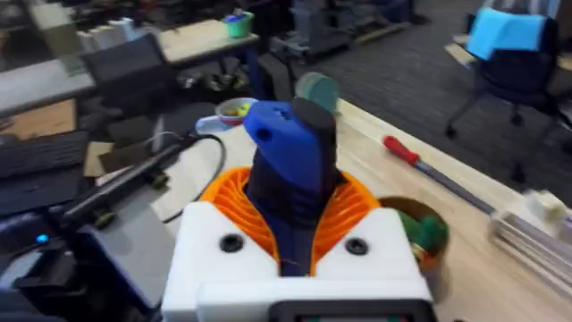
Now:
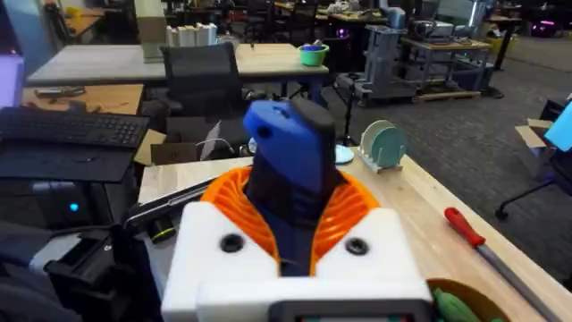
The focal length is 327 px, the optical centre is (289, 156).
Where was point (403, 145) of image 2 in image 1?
[336, 91]
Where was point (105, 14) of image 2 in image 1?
[9, 35]
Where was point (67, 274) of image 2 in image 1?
[37, 284]
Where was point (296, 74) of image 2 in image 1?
[229, 49]
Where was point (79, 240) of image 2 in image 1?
[39, 254]
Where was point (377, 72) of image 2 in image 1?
[310, 27]
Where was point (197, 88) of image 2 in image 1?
[132, 88]
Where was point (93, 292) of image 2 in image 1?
[66, 292]
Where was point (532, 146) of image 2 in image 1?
[464, 62]
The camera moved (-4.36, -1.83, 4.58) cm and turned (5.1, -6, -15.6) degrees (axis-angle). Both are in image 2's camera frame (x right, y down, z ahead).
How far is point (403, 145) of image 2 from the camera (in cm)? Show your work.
In image 1: (336, 91)
Lens distortion: small
Corrected for the turn = (336, 91) rotated by (-5.1, 6, 15.6) degrees = (383, 139)
Disparity in x = 383 - 403 = -20 px
Pixels from centre = 383 - 289 = 94 px
Depth = (focal length * move right - pixels from centre * move ahead) / disparity = (327 * (-4.36) - 94 * 4.58) / (-20) = (-1425.72 - 430.52) / (-20) = -1856.24 / (-20) = 92.8 cm
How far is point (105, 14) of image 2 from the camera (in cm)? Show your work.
In image 1: (9, 35)
Lens distortion: small
Corrected for the turn = (9, 35) rotated by (-5.1, 6, 15.6) degrees = (105, 16)
Disparity in y = 16 - 14 = 2 px, too small to triangulate
Depth by eye: about 399.1 cm
